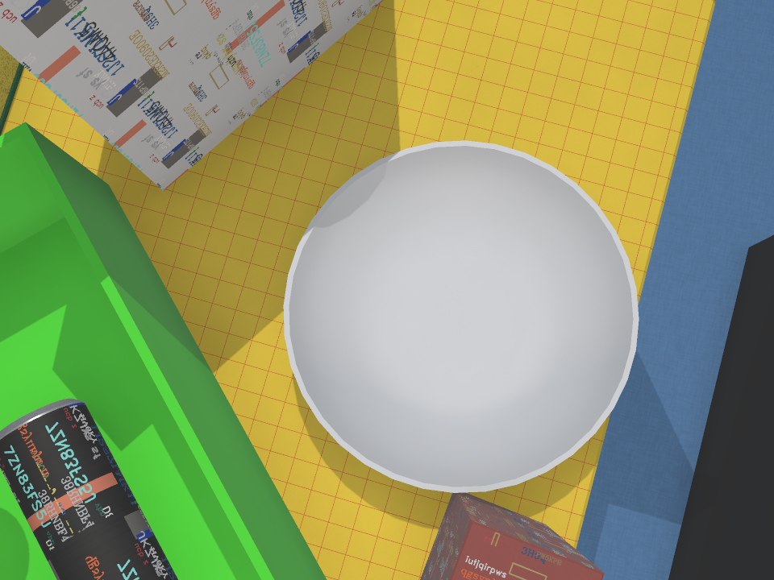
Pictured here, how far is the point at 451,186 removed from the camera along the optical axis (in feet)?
1.73

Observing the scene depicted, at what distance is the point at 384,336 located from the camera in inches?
21.02

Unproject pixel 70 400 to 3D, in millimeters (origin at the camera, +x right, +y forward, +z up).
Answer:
(-171, 502, -60)

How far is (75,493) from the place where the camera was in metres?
0.48

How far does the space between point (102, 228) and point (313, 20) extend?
16.2cm

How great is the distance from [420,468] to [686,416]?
1.03m

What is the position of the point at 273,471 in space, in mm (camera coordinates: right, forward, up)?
(-64, 530, -103)

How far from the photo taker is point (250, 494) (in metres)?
0.45

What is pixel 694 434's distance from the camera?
1.42 m

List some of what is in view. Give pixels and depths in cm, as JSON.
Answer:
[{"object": "bowl", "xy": [460, 316], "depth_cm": 53.4}]

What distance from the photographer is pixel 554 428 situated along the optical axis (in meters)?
0.50

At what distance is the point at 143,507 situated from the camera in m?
0.53

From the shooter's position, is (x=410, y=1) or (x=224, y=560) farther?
(x=410, y=1)

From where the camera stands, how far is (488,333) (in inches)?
20.96

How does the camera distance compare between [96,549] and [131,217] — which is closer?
[96,549]

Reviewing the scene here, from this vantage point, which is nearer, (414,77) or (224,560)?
(224,560)

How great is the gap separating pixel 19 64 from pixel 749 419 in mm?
1028

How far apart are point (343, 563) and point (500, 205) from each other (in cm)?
22.1
